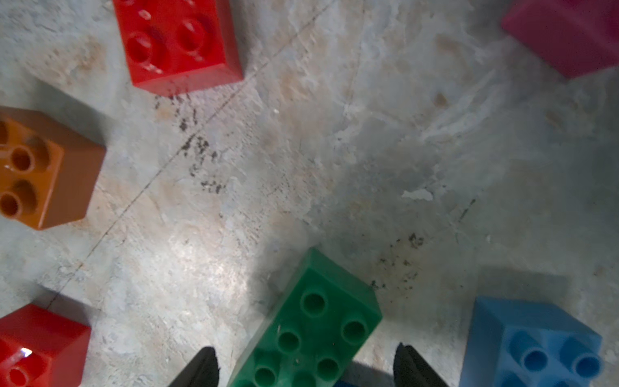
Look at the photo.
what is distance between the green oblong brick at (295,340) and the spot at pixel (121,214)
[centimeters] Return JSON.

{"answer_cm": 8.6}

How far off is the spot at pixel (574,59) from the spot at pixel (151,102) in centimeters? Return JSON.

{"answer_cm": 14.8}

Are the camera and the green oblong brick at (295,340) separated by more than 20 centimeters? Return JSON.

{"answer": false}

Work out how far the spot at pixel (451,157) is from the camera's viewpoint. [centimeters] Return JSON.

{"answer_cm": 10.7}

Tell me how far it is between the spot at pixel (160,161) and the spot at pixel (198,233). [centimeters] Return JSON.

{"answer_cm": 3.1}

